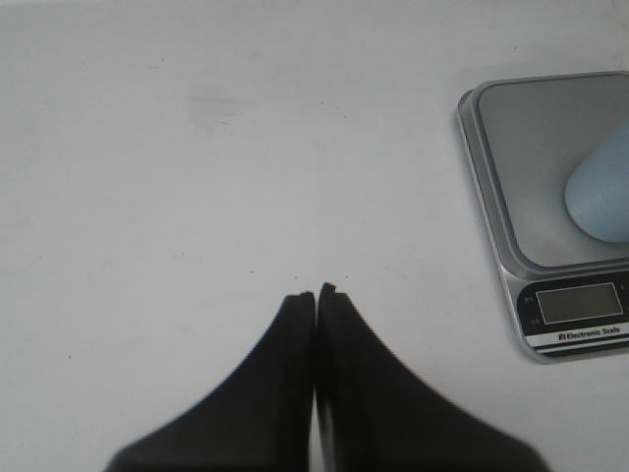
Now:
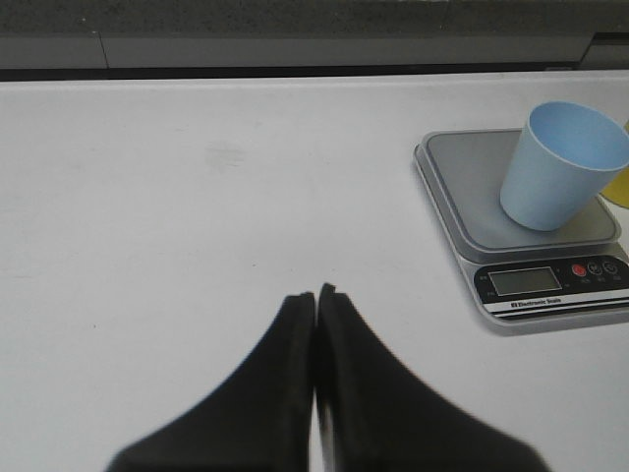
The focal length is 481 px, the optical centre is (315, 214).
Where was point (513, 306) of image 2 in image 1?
[561, 338]
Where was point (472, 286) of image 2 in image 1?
[514, 309]
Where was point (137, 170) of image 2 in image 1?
[103, 133]
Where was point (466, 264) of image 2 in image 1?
[509, 278]
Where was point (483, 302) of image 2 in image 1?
[524, 333]
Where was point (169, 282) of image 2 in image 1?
[152, 297]
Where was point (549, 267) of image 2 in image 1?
[612, 284]
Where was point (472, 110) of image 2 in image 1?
[538, 25]
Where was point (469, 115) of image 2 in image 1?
[533, 33]
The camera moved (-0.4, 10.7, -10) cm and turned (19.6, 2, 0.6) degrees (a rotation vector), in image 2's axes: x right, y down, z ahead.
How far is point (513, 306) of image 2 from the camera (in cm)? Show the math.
In image 1: (561, 338)
Lens distortion: small
With the camera's turn undone = (561, 338) rotated by (-19.6, -2, -0.6) degrees = (581, 531)
Disparity in y = 531 − 306 = 225 px
Pixels from centre = 531 − 214 = 317 px
Depth = (focal length × move down − pixels from centre × move ahead) / disparity = (481 × 10.7 − 317 × (-10)) / 225 = (5146.7 − (-3170)) / 225 = 8316.7 / 225 = 37.0 cm
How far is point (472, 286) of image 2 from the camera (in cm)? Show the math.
In image 1: (514, 309)
Lens distortion: small
With the camera's turn undone = (514, 309) rotated by (-19.6, -2, -0.6) degrees = (523, 495)
Disparity in y = 495 − 286 = 209 px
Pixels from centre = 495 − 214 = 281 px
Depth = (focal length × move down − pixels from centre × move ahead) / disparity = (481 × 10.7 − 281 × (-10)) / 209 = (5146.7 − (-2810)) / 209 = 7956.7 / 209 = 38.1 cm
